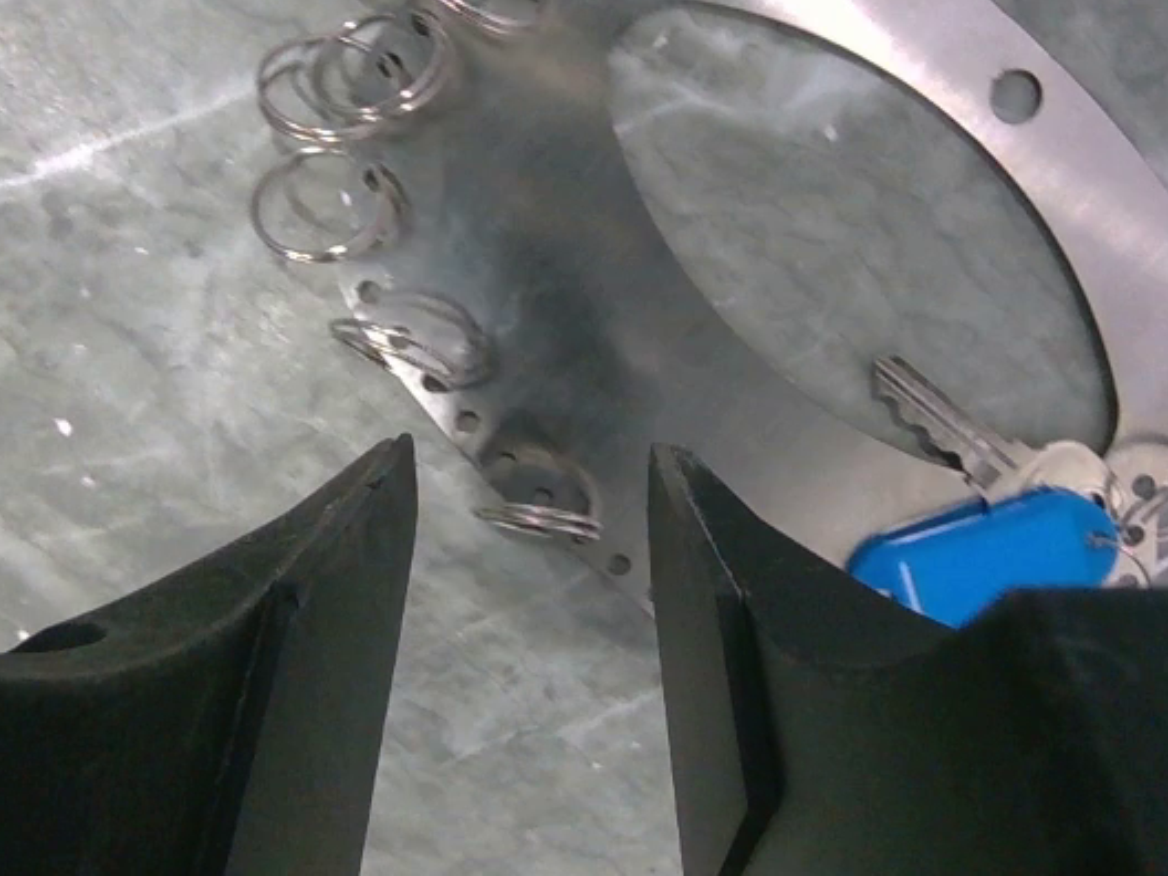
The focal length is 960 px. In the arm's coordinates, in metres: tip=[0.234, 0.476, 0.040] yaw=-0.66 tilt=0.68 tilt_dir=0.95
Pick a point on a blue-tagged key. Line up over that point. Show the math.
Blue-tagged key: pixel (987, 551)
Going straight down, the gripper lands at: (543, 416)
Offset right in the picture ≈ 0.080 m
Offset up in the picture ≈ -0.023 m
Picture right, in the arm's axes = (cos(yaw), sin(yaw)) = (cos(-0.66), sin(-0.66)) = (0.790, -0.613)
Picture up, in the arm's axes = (-sin(yaw), cos(yaw)) = (0.613, 0.790)
Move = offset right * picture right + offset up * picture up = 0.080 * (0.790, -0.613) + (-0.023) * (0.613, 0.790) = (0.049, -0.067) m
Goal = tip + move = (0.234, 0.476) + (0.049, -0.067) = (0.283, 0.409) m
Distance to move = sqrt(0.049^2 + (-0.067)^2) = 0.083 m
Lined up already (within 0.02 m)? 0.083 >= 0.02, so no
